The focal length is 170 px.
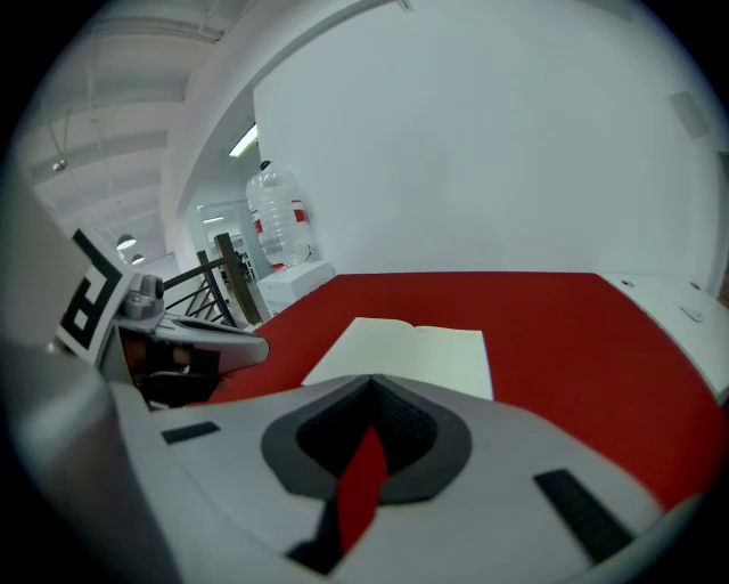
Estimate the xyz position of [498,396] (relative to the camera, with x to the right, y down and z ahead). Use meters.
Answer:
(0.190, 0.154, 0.190)

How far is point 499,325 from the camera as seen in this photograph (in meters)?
0.320

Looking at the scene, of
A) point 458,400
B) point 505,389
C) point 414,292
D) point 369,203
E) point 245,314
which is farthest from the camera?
point 245,314

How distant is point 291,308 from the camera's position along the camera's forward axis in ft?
2.075

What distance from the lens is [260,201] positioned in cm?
64.2

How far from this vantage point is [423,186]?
0.560 metres

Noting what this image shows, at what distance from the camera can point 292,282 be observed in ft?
2.269

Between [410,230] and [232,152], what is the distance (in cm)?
454.1

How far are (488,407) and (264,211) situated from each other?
0.877m

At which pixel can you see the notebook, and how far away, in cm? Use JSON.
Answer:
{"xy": [412, 355], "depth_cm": 29.9}

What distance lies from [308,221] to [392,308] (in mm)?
642

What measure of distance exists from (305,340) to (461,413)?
0.425 meters

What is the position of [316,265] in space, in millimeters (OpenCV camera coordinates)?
(-257, -127, 841)

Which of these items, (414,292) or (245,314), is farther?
(245,314)

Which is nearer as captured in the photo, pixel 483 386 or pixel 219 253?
pixel 483 386

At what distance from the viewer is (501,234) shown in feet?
1.659

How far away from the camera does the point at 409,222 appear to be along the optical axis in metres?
0.642

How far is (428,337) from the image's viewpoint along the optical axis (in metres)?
0.335
